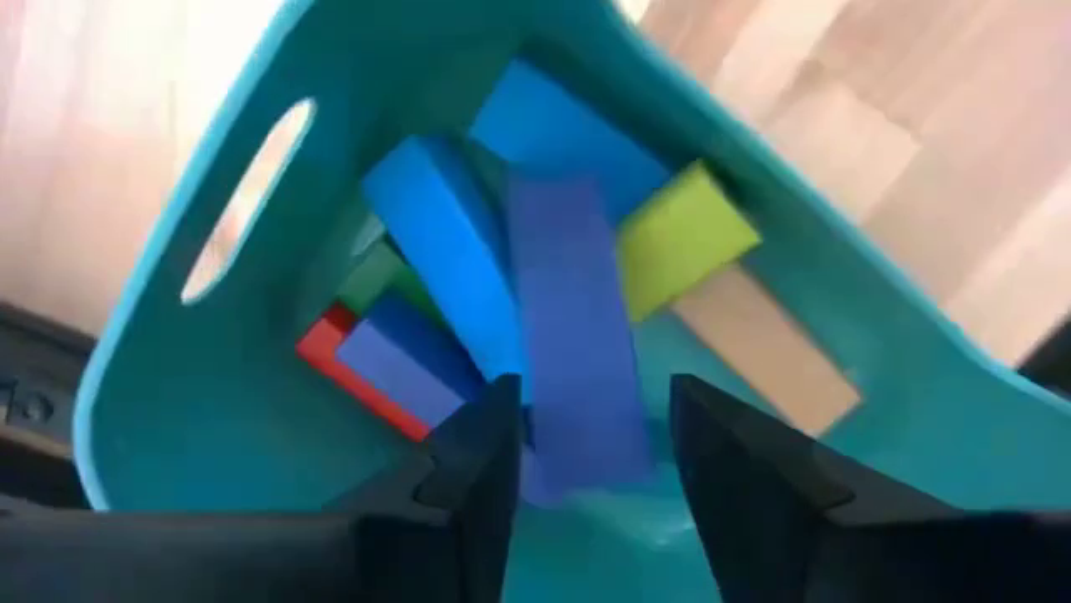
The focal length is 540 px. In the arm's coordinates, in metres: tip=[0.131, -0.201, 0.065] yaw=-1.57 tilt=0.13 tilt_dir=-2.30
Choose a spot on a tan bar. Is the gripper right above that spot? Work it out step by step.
Tan bar: at (773, 355)
Going straight down, the gripper lands at: (590, 402)
Offset right in the image ≈ 0.075 m
Offset up in the image ≈ -0.029 m (measured parallel to the ground, though from here the point appears above the landing spot)
Image right, in the arm's axes = (cos(yaw), sin(yaw)) = (cos(-1.57), sin(-1.57)) = (0.001, -1.000)
Image up, in the arm's axes = (-sin(yaw), cos(yaw)) = (1.000, 0.001)
Move = offset right × image right + offset up × image up = 0.075 × (0.001, -1.000) + (-0.029) × (1.000, 0.001) = (-0.029, -0.075) m
New position = tip + move = (0.131, -0.201) + (-0.029, -0.075) = (0.102, -0.276) m
Length of the move = √((-0.029)² + (-0.075)²) = 0.080 m
Lined up (within 0.02 m)? 0.080 ≥ 0.02, so no
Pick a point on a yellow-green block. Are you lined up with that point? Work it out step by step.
Yellow-green block: at (686, 238)
Going straight down, the gripper lands at: (590, 402)
Offset right in the image ≈ 0.028 m
Offset up in the image ≈ 0.024 m
Image right, in the arm's axes = (cos(yaw), sin(yaw)) = (cos(-1.57), sin(-1.57)) = (0.001, -1.000)
Image up, in the arm's axes = (-sin(yaw), cos(yaw)) = (1.000, 0.001)
Move = offset right × image right + offset up × image up = 0.028 × (0.001, -1.000) + 0.024 × (1.000, 0.001) = (0.024, -0.028) m
New position = tip + move = (0.131, -0.201) + (0.024, -0.028) = (0.155, -0.229) m
Length of the move = √(0.024² + (-0.028)²) = 0.037 m
Lined up (within 0.02 m)? 0.037 ≥ 0.02, so no
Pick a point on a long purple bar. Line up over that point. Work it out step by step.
Long purple bar: at (578, 319)
Going straight down, the gripper lands at: (590, 402)
Offset right in the image ≈ -0.002 m
Offset up in the image ≈ 0.016 m
Image right, in the arm's axes = (cos(yaw), sin(yaw)) = (cos(-1.57), sin(-1.57)) = (0.001, -1.000)
Image up, in the arm's axes = (-sin(yaw), cos(yaw)) = (1.000, 0.001)
Move = offset right × image right + offset up × image up = -0.002 × (0.001, -1.000) + 0.016 × (1.000, 0.001) = (0.016, 0.002) m
New position = tip + move = (0.131, -0.201) + (0.016, 0.002) = (0.147, -0.199) m
Length of the move = √(0.016² + 0.002²) = 0.016 m
Already lined up (within 0.02 m)? 0.016 < 0.02, so yes
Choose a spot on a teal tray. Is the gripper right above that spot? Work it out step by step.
Teal tray: at (186, 386)
Going straight down, the gripper lands at: (590, 402)
Offset right in the image ≈ -0.089 m
Offset up in the image ≈ -0.003 m
Image right, in the arm's axes = (cos(yaw), sin(yaw)) = (cos(-1.57), sin(-1.57)) = (0.001, -1.000)
Image up, in the arm's axes = (-sin(yaw), cos(yaw)) = (1.000, 0.001)
Move = offset right × image right + offset up × image up = -0.089 × (0.001, -1.000) + (-0.003) × (1.000, 0.001) = (-0.003, 0.089) m
New position = tip + move = (0.131, -0.201) + (-0.003, 0.089) = (0.128, -0.112) m
Length of the move = √((-0.003)² + 0.089²) = 0.089 m
Lined up (within 0.02 m)? 0.089 ≥ 0.02, so no
